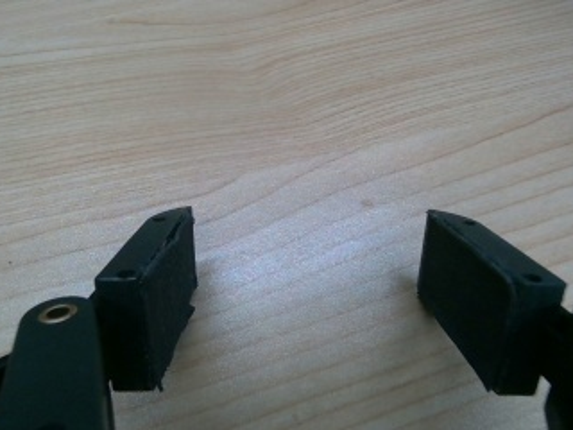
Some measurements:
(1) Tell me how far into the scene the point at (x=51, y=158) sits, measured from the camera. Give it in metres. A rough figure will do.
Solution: That's 0.13 metres.
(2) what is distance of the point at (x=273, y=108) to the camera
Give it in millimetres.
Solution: Close to 143 millimetres.
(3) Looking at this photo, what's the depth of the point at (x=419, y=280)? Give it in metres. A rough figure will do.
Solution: It's roughly 0.11 metres from the lens.
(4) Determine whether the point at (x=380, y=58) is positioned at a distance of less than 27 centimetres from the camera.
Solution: Yes
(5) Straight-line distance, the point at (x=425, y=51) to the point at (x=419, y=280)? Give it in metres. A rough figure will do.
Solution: Best guess: 0.10 metres.
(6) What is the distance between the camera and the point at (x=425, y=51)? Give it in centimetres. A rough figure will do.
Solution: The camera is 16 centimetres from the point at (x=425, y=51).
